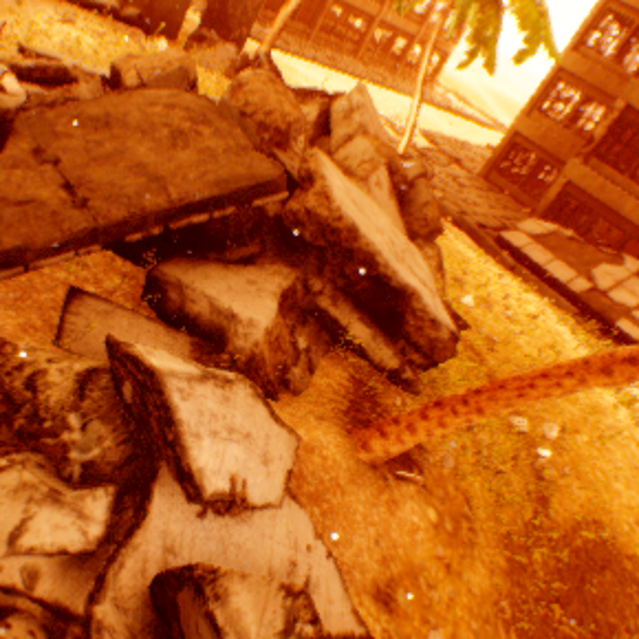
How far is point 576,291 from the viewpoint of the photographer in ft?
78.5

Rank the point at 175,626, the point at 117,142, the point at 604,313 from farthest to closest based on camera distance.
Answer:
the point at 604,313
the point at 117,142
the point at 175,626

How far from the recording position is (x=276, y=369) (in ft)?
28.1

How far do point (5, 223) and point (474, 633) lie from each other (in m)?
7.53

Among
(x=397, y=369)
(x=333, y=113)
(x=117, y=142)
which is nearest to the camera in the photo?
(x=117, y=142)

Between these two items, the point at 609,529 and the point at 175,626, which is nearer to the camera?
the point at 175,626

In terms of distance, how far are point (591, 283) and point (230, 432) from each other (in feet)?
69.1

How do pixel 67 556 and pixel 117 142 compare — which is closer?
pixel 67 556

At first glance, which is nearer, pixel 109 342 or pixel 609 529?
pixel 109 342

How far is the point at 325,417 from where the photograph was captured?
28.4 ft

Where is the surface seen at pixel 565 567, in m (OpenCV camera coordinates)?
(4.13, 4.30, 12.38)

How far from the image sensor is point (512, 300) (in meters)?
18.3

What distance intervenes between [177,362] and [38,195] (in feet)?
10.2

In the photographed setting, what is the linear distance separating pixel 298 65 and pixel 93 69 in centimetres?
2203

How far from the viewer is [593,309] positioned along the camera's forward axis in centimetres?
2372

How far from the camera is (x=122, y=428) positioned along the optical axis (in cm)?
561

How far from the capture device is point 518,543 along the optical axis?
11.2m

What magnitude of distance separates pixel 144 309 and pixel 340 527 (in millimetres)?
3549

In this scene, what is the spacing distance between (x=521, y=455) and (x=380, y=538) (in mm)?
5206

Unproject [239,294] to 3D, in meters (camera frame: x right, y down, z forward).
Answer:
(-1.03, -0.28, 8.66)

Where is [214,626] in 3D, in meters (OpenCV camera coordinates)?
(-0.65, 1.90, 4.14)

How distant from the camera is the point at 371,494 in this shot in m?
8.34

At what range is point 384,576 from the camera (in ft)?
25.6
